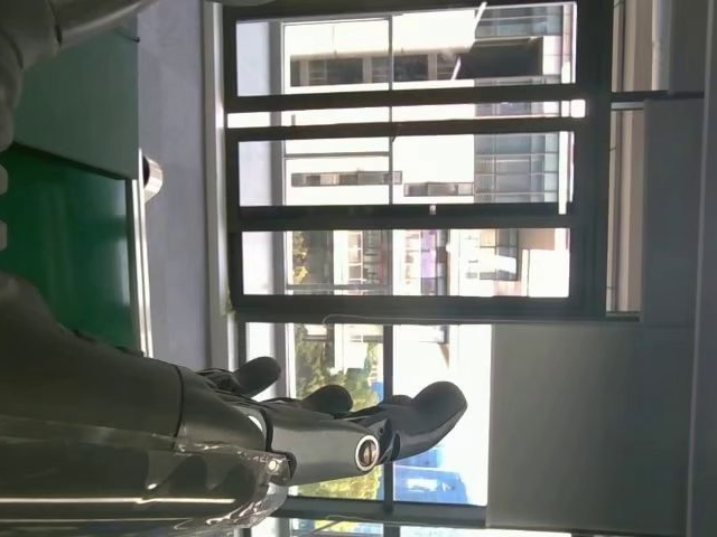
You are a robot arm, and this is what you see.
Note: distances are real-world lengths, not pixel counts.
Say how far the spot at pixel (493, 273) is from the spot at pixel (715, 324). 104 cm
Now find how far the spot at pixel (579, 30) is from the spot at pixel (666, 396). 197 cm
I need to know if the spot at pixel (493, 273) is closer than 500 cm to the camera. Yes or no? yes
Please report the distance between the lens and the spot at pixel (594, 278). 260 cm
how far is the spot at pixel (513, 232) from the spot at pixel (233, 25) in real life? 201 cm
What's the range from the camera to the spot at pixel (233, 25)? 280 cm
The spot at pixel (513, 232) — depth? 271 cm
